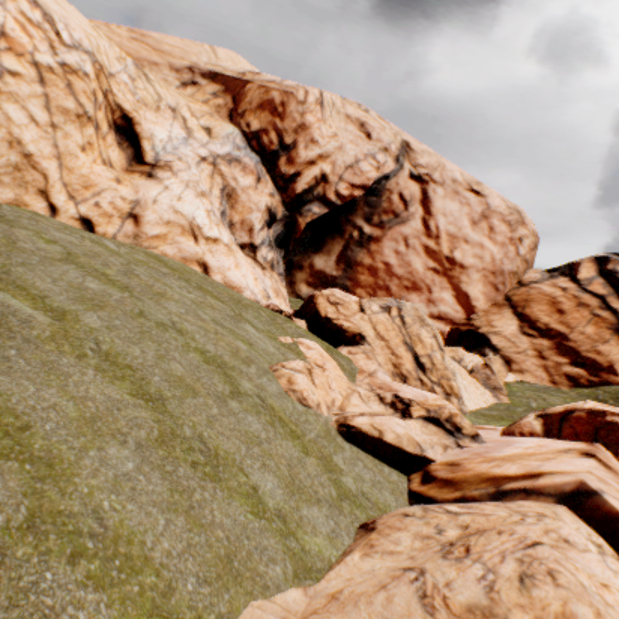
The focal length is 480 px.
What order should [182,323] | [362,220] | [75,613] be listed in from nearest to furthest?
1. [75,613]
2. [182,323]
3. [362,220]

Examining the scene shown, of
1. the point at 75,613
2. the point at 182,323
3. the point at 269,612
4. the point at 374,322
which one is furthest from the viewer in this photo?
the point at 374,322

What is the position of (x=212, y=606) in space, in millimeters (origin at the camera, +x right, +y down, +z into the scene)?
(-1427, 4336, 6832)

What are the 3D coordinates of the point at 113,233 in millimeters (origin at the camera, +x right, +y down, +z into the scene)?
(-9364, -3609, 22436)

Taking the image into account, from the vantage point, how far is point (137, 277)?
51.8 ft

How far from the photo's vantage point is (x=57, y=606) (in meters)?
5.56

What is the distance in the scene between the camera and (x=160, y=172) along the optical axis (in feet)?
84.4

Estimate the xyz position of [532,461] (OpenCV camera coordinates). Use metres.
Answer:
(5.98, 4.12, 13.25)

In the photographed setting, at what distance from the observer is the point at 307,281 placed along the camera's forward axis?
35091mm

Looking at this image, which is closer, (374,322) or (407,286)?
(374,322)

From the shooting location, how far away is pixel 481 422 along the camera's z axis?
2315 centimetres

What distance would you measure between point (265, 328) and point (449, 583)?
527 inches

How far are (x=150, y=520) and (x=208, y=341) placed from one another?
22.9 feet

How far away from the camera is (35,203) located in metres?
19.5

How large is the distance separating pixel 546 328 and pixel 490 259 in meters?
6.93

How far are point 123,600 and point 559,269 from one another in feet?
135

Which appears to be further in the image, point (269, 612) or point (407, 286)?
point (407, 286)

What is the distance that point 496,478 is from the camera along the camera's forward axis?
1257 centimetres

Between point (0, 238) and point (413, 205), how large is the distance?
1171 inches

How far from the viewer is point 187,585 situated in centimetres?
688

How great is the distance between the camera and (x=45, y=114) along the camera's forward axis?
1943cm

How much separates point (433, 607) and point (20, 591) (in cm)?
537

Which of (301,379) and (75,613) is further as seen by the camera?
(301,379)
